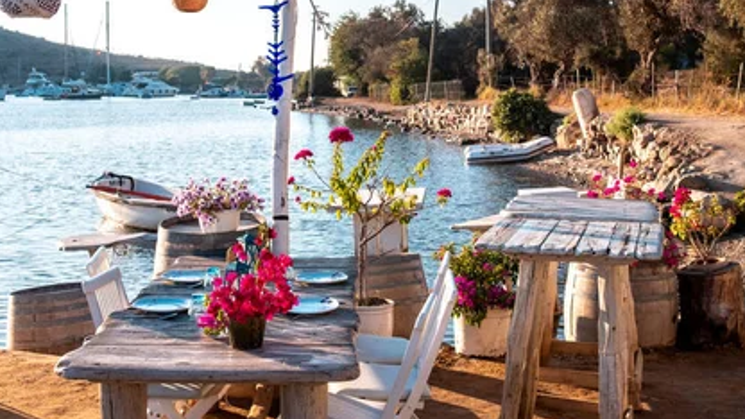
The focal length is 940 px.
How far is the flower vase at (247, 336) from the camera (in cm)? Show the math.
Opposite edges: (227, 332), (265, 332)
Real span ≈ 13.8 cm
Apparent span = 265 - 227 = 38 px
Distance = focal length * real span / apparent span = 940 * 13.8 / 38 = 341.4 cm
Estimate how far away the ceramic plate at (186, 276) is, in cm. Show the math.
Opposite edges: (159, 276), (207, 276)
Real span ≈ 24.6 cm
Apparent span = 207 - 159 = 48 px
Distance = focal length * real span / apparent span = 940 * 24.6 / 48 = 481.8 cm
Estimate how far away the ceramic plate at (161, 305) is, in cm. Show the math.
Opposite edges: (131, 304), (191, 304)
Real span ≈ 26.6 cm
Apparent span = 191 - 131 = 60 px
Distance = focal length * real span / apparent span = 940 * 26.6 / 60 = 416.7 cm
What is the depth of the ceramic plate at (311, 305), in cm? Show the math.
Opposite edges: (292, 307), (339, 307)
Real span ≈ 21.3 cm
Apparent span = 339 - 292 = 47 px
Distance = focal length * real span / apparent span = 940 * 21.3 / 47 = 426.0 cm
